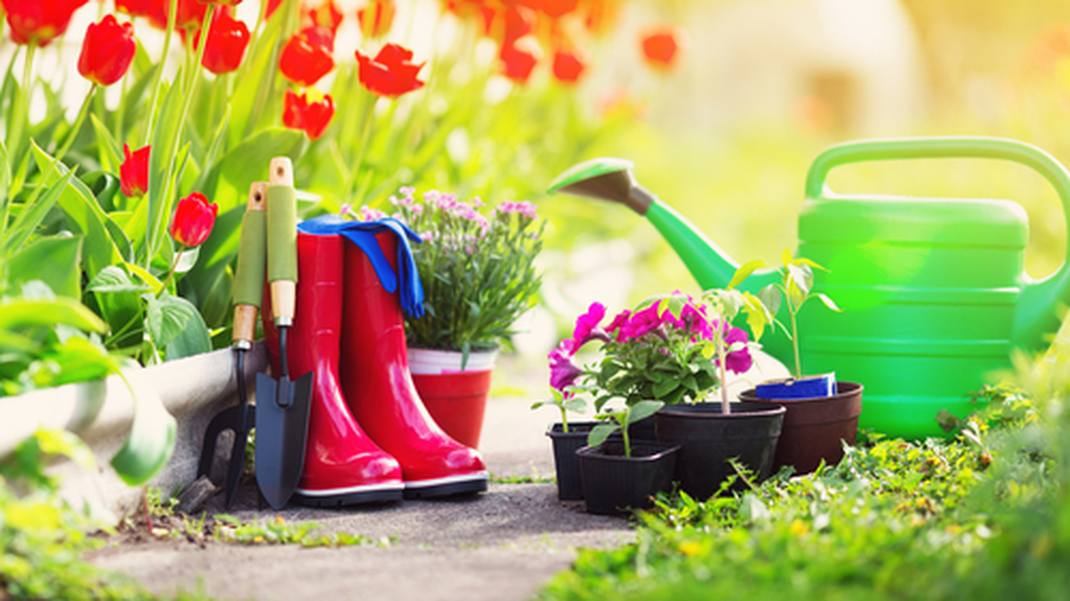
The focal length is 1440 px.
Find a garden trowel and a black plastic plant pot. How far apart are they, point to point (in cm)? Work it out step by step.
Garden trowel: pixel (283, 390), depth ~ 130.6 cm
Black plastic plant pot: pixel (720, 441), depth ~ 128.0 cm
Difference in the image plane ~ 39.5 cm
Depth difference = 130.6 - 128.0 = 2.6 cm
Distance = sqrt(difference in the image plane**2 + depth difference**2) = sqrt(39.5**2 + 2.6**2) = 39.6 cm
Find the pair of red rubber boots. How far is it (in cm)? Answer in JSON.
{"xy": [362, 388], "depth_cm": 137.8}
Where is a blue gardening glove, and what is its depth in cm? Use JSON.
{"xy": [377, 255], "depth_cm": 135.7}
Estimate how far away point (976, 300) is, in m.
1.482
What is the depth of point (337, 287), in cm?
135.4
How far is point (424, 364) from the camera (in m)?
1.457
